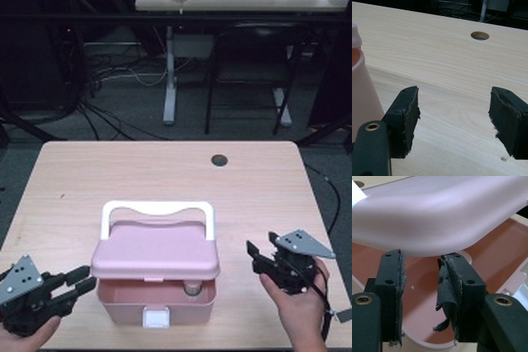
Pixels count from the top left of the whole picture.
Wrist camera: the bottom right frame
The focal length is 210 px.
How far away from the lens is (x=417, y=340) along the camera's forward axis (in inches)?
5.37

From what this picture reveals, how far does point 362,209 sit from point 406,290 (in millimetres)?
208

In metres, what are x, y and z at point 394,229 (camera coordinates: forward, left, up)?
(0.114, 0.025, 0.019)

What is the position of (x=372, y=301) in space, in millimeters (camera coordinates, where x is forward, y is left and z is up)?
(66, 22, -12)

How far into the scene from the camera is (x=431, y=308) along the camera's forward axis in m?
0.314

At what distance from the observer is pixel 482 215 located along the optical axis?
128 millimetres

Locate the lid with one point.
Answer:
(450,194)

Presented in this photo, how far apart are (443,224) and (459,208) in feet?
0.041

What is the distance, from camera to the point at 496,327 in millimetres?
65

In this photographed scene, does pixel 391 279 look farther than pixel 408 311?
No

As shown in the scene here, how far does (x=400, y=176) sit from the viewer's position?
0.646 meters

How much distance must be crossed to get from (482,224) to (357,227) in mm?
87

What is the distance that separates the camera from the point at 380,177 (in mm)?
615

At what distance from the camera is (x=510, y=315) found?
67mm

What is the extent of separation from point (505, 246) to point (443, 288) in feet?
0.785

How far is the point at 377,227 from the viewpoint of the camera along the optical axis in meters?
0.126

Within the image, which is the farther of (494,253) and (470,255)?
(470,255)

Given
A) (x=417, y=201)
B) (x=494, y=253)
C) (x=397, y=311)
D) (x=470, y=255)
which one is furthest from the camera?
(x=470, y=255)
